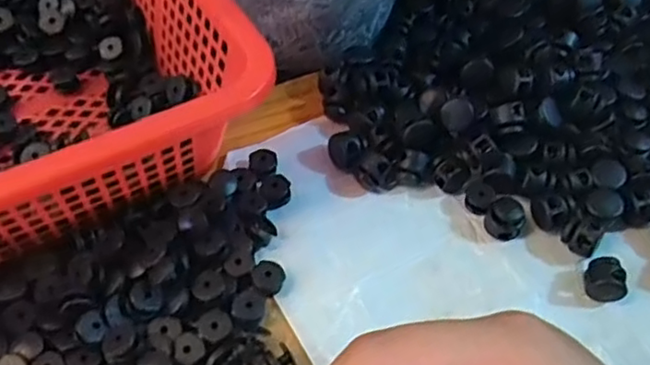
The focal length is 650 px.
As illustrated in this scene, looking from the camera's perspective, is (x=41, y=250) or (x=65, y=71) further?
(x=65, y=71)

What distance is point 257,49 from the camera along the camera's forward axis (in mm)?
263

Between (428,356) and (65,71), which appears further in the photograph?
(65,71)

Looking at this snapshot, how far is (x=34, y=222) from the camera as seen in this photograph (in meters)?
0.27

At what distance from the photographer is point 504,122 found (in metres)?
0.30

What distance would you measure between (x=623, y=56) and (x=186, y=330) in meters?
0.26

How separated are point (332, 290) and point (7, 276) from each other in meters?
0.14

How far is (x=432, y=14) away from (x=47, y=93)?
212 mm

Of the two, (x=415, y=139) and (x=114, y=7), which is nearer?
(x=415, y=139)

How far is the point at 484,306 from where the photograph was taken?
0.902 ft

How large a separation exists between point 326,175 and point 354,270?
5.2 centimetres

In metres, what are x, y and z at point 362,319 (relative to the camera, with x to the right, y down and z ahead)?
(0.016, 0.057, 0.271)

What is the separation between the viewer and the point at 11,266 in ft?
0.91

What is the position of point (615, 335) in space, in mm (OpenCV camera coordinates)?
(121, 64, 268)

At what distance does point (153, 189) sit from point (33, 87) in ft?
0.35

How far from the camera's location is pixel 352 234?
297mm

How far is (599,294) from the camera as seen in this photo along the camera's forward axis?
27.0 centimetres

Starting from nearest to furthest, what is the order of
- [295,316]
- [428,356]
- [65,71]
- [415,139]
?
[428,356]
[295,316]
[415,139]
[65,71]

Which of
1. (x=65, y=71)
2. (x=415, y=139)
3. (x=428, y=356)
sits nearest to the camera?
(x=428, y=356)

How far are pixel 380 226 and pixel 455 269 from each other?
39 millimetres

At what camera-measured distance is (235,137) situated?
1.112 feet

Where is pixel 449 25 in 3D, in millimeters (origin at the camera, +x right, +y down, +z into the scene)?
(69, -87, 363)

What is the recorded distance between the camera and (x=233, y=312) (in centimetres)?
26.3
